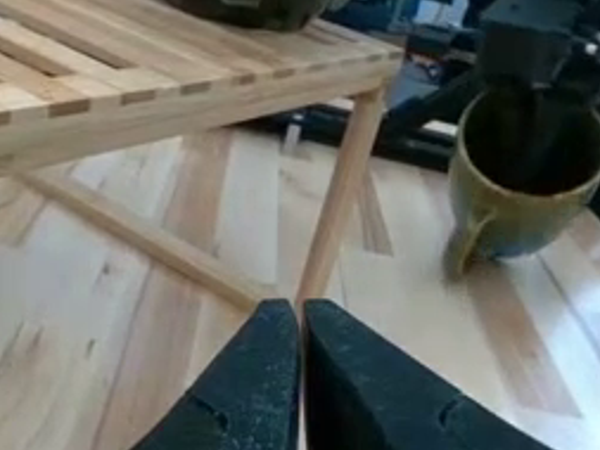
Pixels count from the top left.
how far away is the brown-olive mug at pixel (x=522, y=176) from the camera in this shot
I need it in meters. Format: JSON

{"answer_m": 0.548}

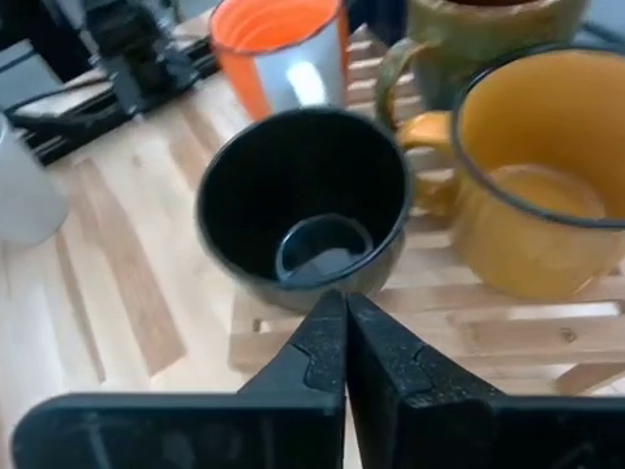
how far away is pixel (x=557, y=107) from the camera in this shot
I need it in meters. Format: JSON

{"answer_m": 0.237}

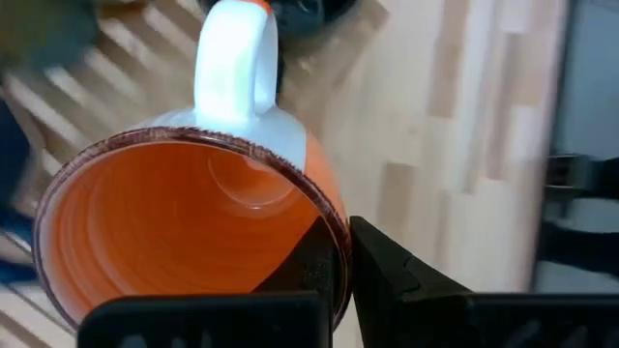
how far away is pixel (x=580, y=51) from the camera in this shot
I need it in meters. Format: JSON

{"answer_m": 0.456}

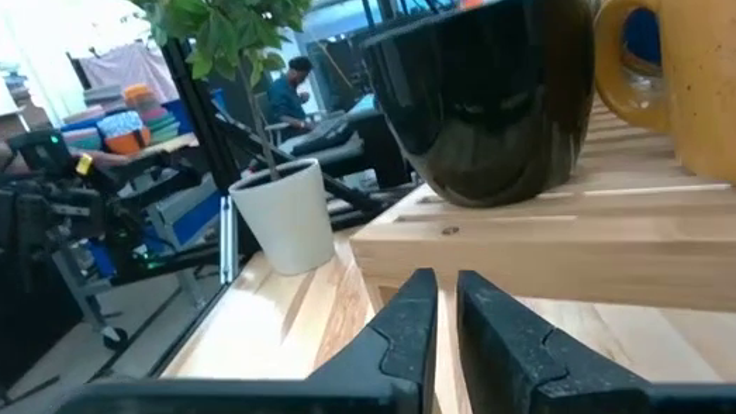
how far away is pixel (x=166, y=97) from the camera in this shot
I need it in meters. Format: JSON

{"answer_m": 2.611}

